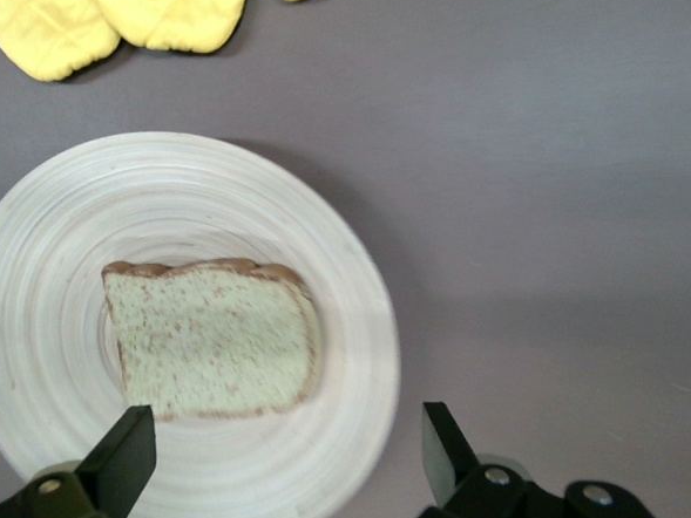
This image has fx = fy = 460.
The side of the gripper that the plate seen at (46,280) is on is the left.
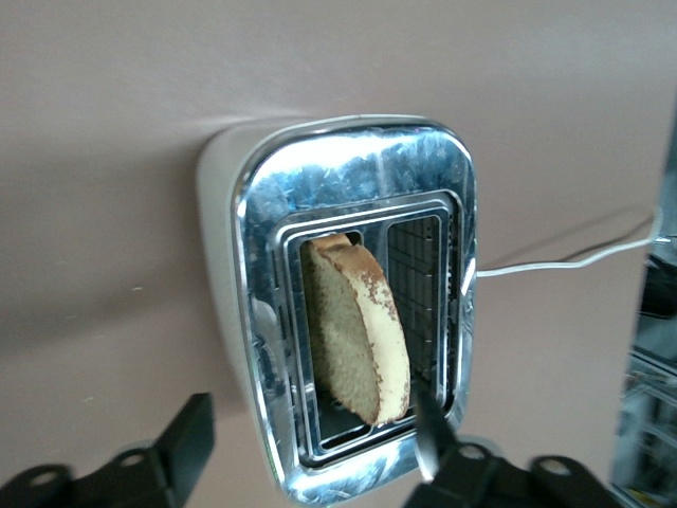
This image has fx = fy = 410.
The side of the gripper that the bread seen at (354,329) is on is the right.
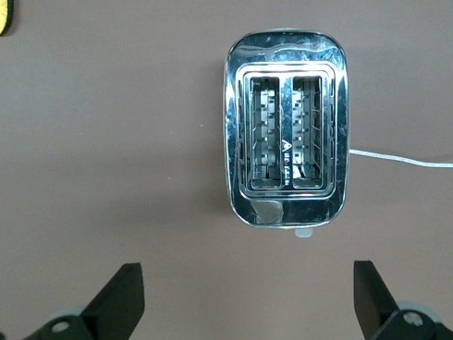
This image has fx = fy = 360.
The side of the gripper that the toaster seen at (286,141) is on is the right.
